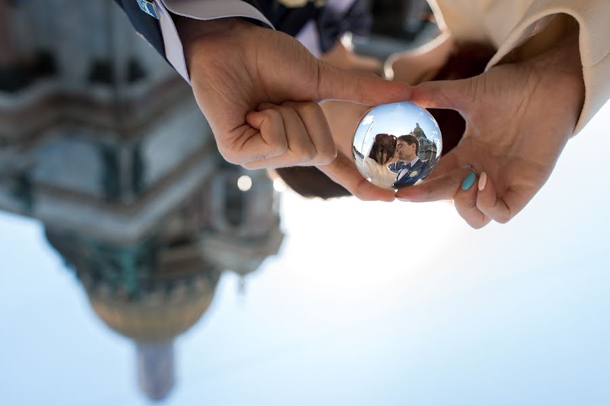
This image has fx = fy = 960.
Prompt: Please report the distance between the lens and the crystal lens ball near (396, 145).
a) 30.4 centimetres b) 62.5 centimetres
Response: b

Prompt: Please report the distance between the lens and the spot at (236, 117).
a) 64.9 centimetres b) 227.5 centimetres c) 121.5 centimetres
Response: a

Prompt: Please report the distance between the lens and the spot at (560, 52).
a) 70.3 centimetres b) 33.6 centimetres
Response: a

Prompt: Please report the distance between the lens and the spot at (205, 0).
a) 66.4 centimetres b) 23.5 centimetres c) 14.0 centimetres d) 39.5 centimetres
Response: a

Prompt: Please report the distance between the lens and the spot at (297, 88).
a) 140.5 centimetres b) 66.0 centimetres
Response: b

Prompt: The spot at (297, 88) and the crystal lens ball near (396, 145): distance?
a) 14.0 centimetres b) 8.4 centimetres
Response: b

